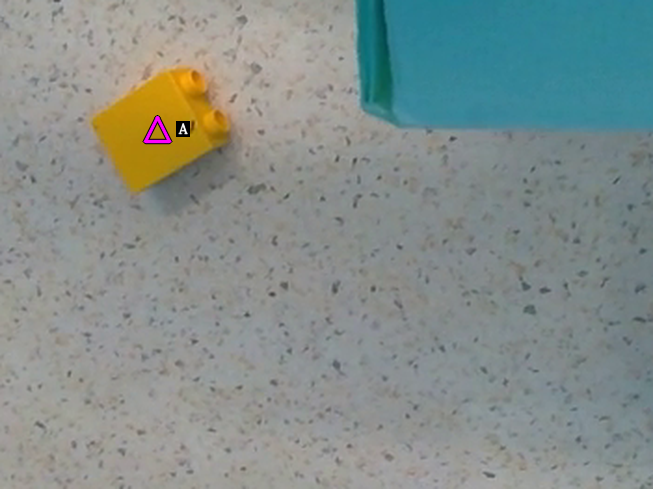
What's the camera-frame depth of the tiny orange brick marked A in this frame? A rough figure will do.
About 10in.
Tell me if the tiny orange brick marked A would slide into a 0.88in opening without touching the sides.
No.
